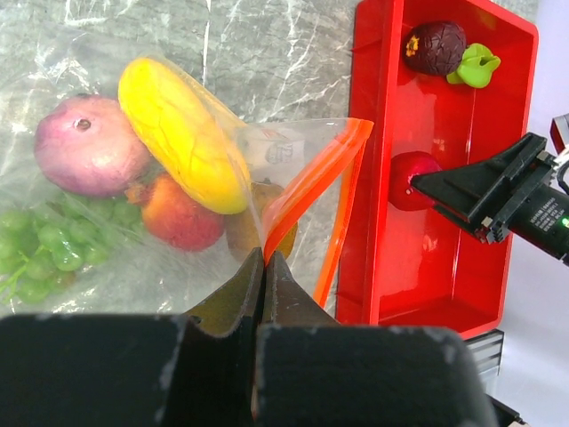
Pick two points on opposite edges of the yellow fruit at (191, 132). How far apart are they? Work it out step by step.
True size: about 4.8 cm
Opposite edges: (157, 159), (213, 116)
Size in pixels = sqrt((213 - 157)^2 + (159 - 116)^2) = 71 px
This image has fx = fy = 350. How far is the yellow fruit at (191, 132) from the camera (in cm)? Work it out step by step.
Depth = focal length * true size / size in pixels = 350 * 4.8 / 71 = 23.7 cm
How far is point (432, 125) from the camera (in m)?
0.50
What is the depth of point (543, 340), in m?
0.65
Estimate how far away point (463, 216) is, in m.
0.35
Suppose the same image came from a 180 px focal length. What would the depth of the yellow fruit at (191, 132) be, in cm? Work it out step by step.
Depth = focal length * true size / size in pixels = 180 * 4.8 / 71 = 12.2 cm
